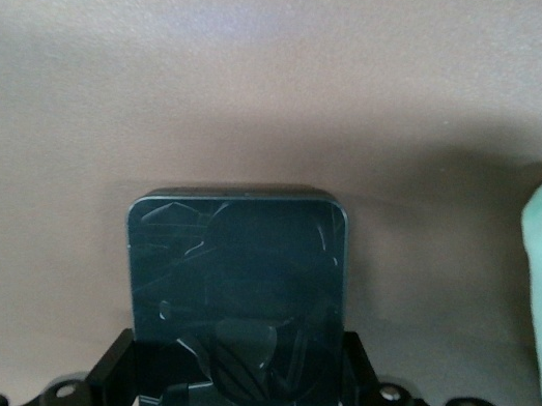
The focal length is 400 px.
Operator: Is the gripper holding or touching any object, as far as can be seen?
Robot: No object can clearly be seen in the gripper's grasp.
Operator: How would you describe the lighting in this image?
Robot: Dim, with soft shadows
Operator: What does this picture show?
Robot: A dark, glossy, rounded rectangular panel with reflections sits between black mechanical parts in front of a plain beige surface, with a bit of pale mint green at the right edge.
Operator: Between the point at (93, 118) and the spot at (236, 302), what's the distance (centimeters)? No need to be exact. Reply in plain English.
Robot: Straight-line distance, the point at (93, 118) to the spot at (236, 302): 8 centimeters.
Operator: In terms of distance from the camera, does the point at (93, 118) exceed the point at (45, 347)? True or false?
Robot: false
